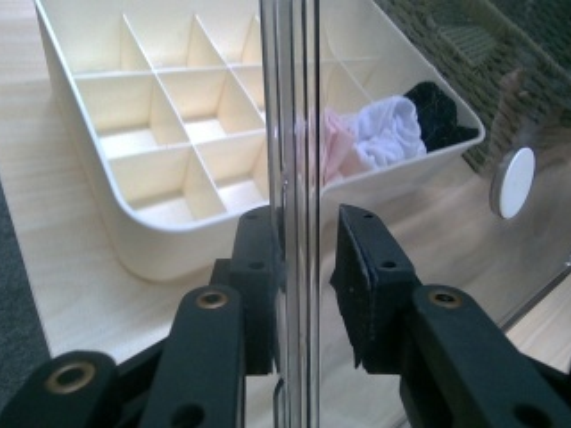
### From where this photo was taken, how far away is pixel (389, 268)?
Pixel (389, 268) appears at a camera distance of 7.7 cm.

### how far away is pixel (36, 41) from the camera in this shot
The image puts pixel (36, 41) at a depth of 29.3 cm.

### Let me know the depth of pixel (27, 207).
The camera sees pixel (27, 207) at a depth of 22.3 cm.

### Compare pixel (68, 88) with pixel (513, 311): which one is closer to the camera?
Weighing pixel (68, 88) against pixel (513, 311) for camera distance, the nearer is pixel (68, 88).

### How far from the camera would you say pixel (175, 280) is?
The camera sees pixel (175, 280) at a depth of 23.3 cm.

